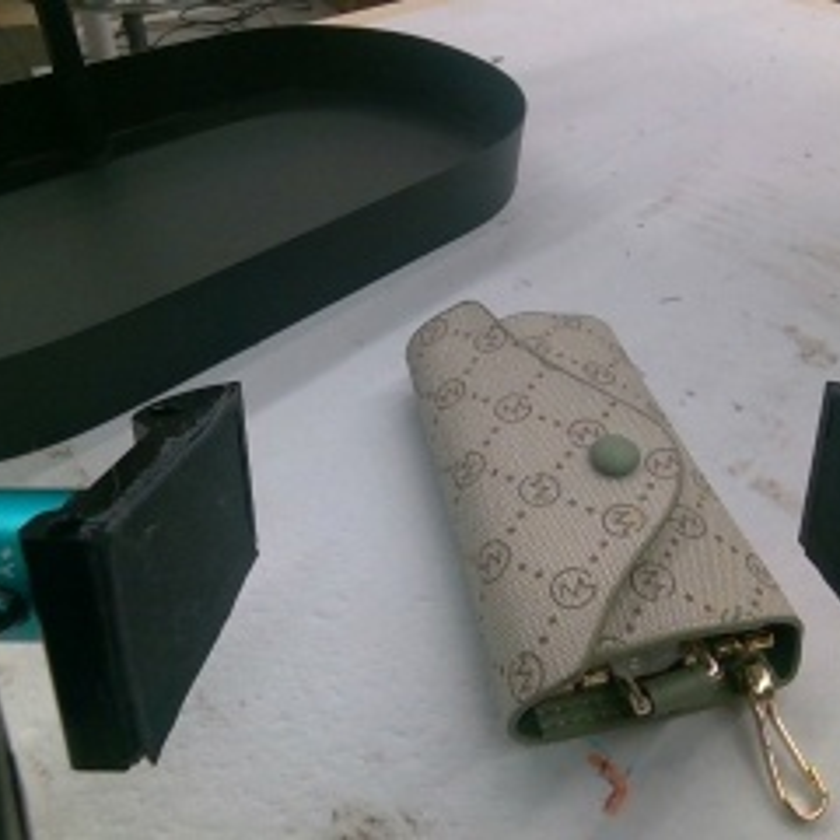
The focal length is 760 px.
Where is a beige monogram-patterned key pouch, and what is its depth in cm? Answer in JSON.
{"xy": [638, 621], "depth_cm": 13.7}
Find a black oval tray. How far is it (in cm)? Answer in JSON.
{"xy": [1, 267], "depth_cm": 24.7}
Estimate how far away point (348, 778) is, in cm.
13.8
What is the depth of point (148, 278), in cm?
24.8
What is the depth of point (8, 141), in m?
0.284
